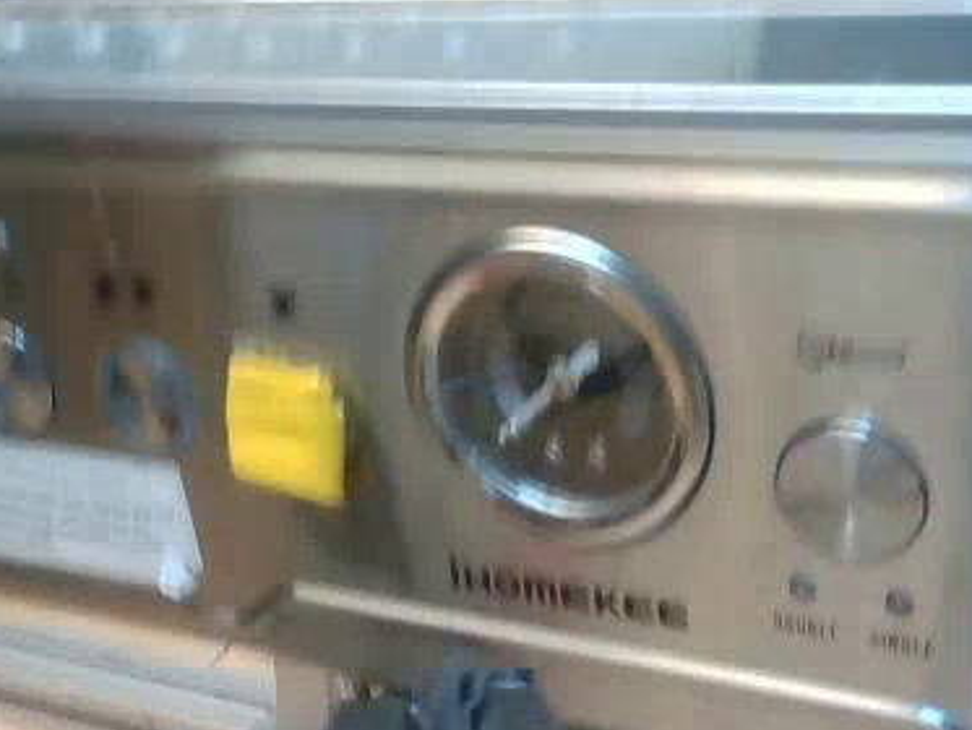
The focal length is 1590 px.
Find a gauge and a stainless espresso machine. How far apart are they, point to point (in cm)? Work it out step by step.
Gauge: pixel (561, 379), depth: about 23.2 cm
Stainless espresso machine: pixel (642, 259), depth: about 21.6 cm
Gap in the image plane: about 1.8 cm
Depth gap = 23.2 - 21.6 = 1.6 cm
Total distance = sqrt(gap in the image plane^2 + depth gap^2) = sqrt(1.8^2 + 1.6^2) = 2.4 cm
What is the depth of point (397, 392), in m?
0.247
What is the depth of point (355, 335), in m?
0.246
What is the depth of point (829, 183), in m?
0.198
